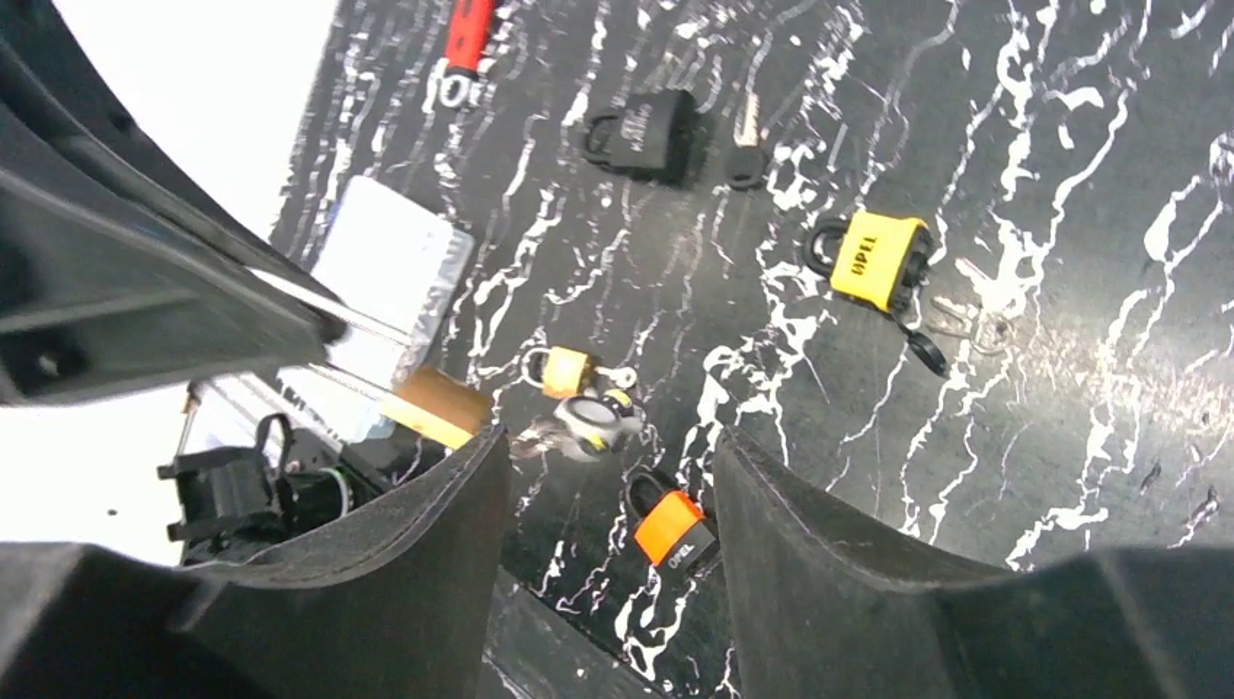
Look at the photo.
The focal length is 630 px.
- the padlock at pixel (636, 139) physical width: 5 cm
- depth at the padlock at pixel (636, 139): 42 cm
- range to the key at pixel (747, 159): 40 cm
